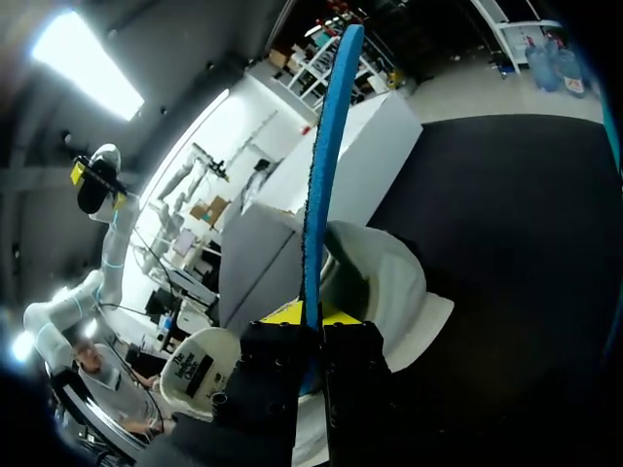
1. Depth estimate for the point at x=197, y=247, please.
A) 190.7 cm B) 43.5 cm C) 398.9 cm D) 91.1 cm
C
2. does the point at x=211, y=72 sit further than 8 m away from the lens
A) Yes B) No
B
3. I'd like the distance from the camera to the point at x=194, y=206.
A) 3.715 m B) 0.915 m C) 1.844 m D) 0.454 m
A
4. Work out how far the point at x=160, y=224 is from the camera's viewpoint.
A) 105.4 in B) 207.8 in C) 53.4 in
C
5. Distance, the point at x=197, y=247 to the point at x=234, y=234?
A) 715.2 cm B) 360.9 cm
B
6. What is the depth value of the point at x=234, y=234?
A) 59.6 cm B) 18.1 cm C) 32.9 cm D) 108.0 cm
D
